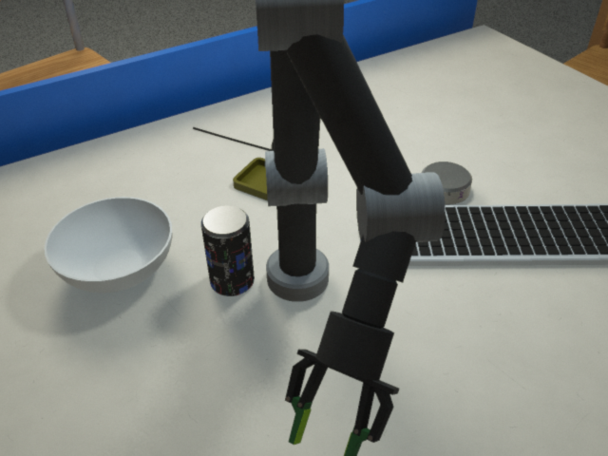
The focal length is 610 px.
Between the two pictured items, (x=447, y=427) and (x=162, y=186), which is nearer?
(x=447, y=427)

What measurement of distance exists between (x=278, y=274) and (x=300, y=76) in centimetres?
36.4

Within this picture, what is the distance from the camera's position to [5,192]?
1.07 m

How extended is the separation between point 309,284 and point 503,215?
0.35m

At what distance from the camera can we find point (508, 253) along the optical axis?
92.4cm

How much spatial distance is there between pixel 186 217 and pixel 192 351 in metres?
0.28

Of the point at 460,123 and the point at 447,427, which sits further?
the point at 460,123

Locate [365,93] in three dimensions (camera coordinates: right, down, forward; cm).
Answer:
(5.6, -12.4, 56.5)

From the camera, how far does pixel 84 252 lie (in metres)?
0.93

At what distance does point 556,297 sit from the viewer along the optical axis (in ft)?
2.87

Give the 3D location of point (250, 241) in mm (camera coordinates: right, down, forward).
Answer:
(-74, 19, 841)

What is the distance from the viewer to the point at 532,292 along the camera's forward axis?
2.900 feet

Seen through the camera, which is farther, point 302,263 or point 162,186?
point 162,186

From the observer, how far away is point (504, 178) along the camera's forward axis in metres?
1.09

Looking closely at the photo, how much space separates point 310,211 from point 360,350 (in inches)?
9.99

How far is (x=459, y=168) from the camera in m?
1.05

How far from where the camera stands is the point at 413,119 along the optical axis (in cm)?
123.7
